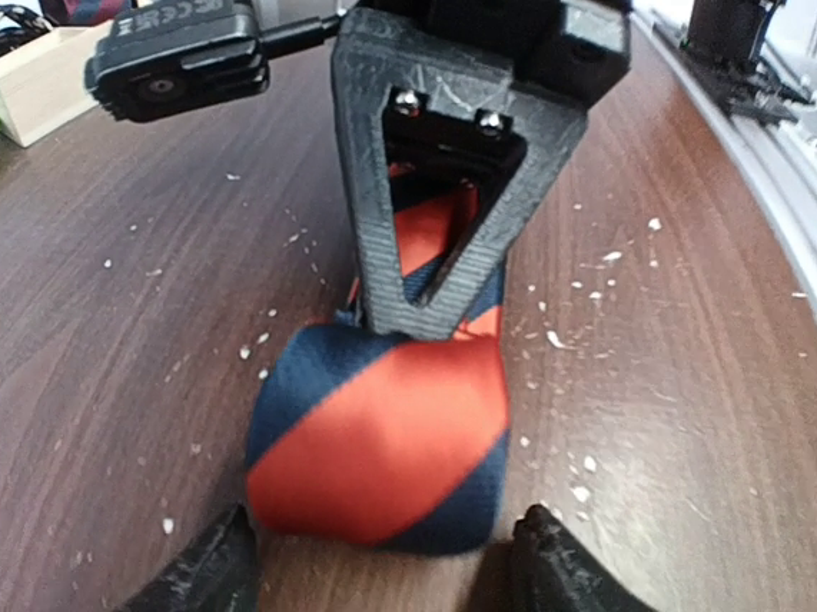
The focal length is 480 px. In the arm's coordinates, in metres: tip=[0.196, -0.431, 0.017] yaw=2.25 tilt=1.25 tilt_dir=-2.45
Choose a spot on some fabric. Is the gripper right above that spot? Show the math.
Fabric: pixel (378, 439)
Going straight down, the gripper lands at: (385, 533)
Gap right in the picture ≈ 0.001 m
Gap up in the picture ≈ 0.002 m
Picture right, in the arm's axes = (cos(yaw), sin(yaw)) = (cos(2.25), sin(2.25)) = (-0.628, 0.778)
Picture up, in the arm's axes = (-sin(yaw), cos(yaw)) = (-0.778, -0.628)
Move = gap right × picture right + gap up × picture up = 0.001 × (-0.628, 0.778) + 0.002 × (-0.778, -0.628) = (-0.002, 0.000) m
Goal = tip + move = (0.196, -0.431) + (-0.002, 0.000) = (0.194, -0.431) m
Length of the move = √((-0.002)² + 0.000²) = 0.002 m
Lined up (within 0.02 m)? 0.002 < 0.02, so yes
